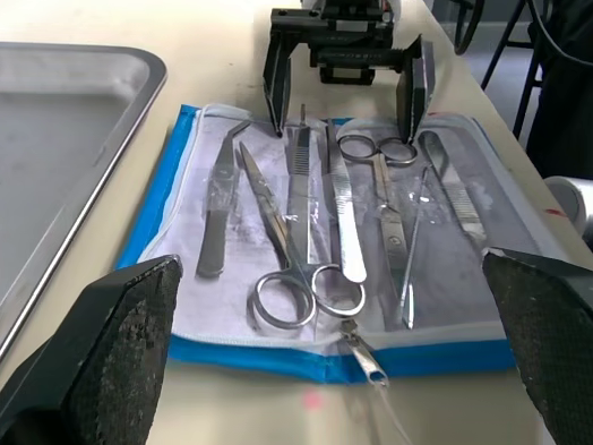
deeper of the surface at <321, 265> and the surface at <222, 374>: surface at <321, 265>
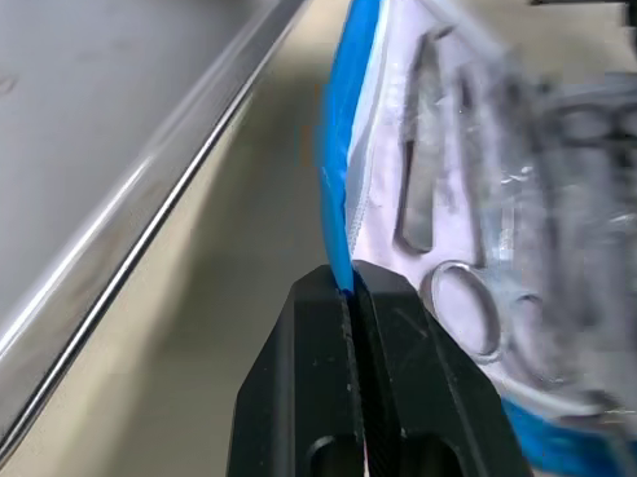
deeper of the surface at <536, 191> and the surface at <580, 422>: surface at <536, 191>
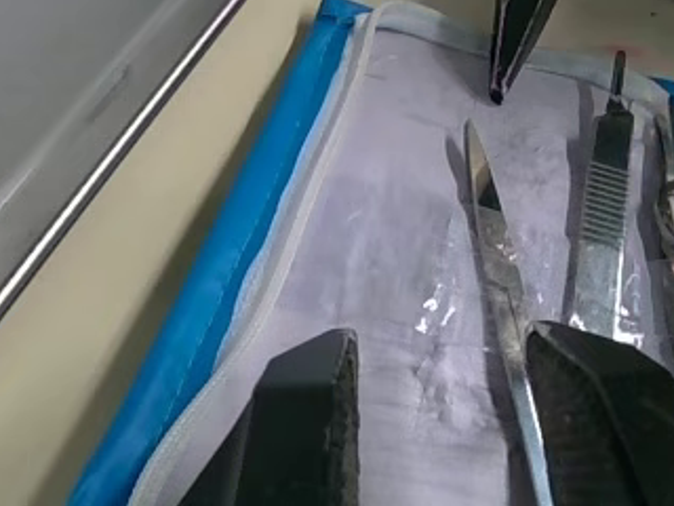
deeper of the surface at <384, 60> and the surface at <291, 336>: surface at <384, 60>
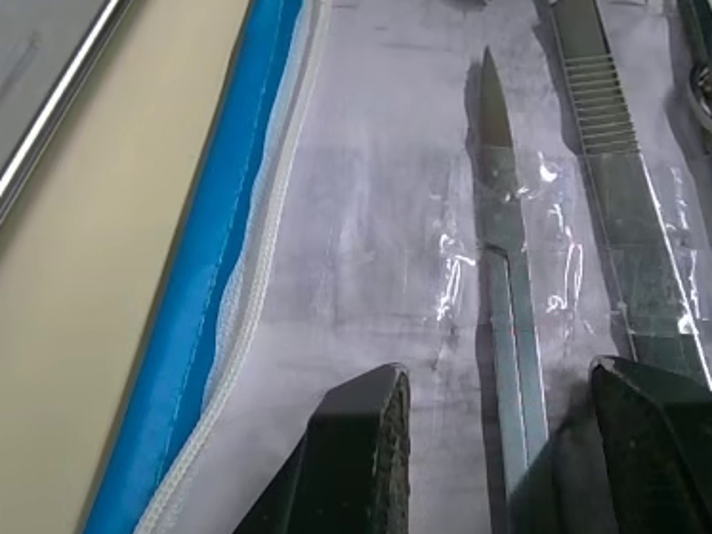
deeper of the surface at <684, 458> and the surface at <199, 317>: surface at <199, 317>
